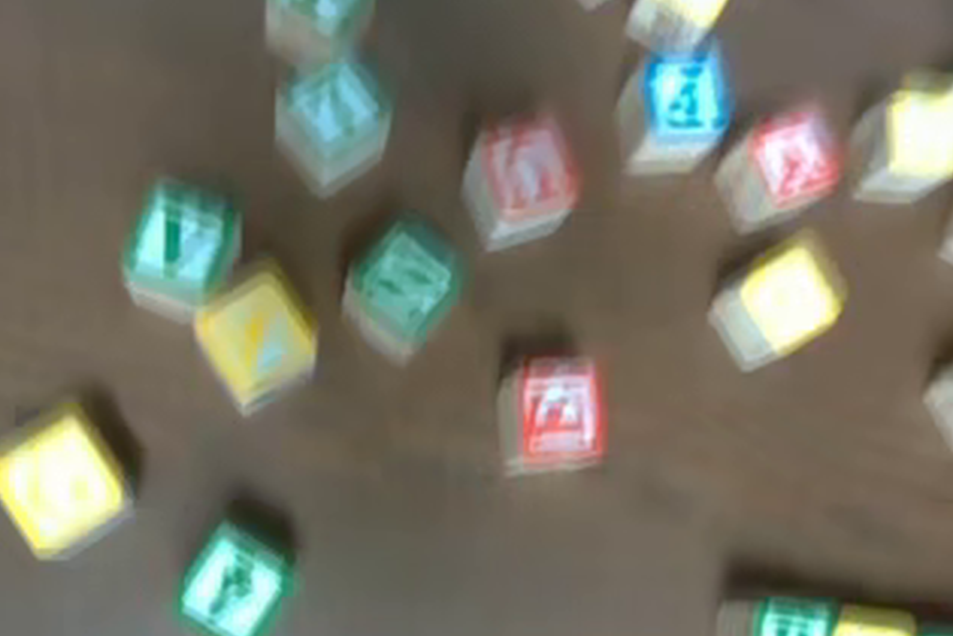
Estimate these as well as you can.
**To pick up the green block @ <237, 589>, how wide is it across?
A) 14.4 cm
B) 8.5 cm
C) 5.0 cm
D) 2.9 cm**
D) 2.9 cm

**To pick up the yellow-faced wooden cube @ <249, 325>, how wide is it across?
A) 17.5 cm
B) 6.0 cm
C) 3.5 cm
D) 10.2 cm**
C) 3.5 cm

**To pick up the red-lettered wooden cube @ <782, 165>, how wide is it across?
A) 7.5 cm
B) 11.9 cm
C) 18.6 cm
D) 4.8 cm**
D) 4.8 cm

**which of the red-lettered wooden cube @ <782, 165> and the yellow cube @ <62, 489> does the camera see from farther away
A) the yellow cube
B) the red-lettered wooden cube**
B) the red-lettered wooden cube

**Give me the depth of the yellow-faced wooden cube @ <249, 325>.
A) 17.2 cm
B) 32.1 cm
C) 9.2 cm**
B) 32.1 cm

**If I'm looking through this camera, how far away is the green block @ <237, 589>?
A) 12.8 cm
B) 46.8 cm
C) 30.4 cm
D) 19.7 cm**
C) 30.4 cm

